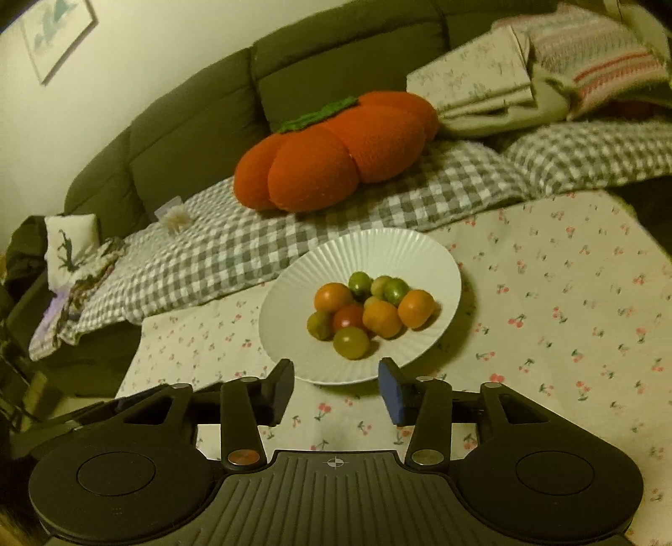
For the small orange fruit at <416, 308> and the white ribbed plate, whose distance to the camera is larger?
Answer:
white ribbed plate
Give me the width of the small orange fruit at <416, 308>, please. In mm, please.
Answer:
27
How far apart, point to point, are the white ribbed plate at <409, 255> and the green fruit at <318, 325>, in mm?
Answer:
124
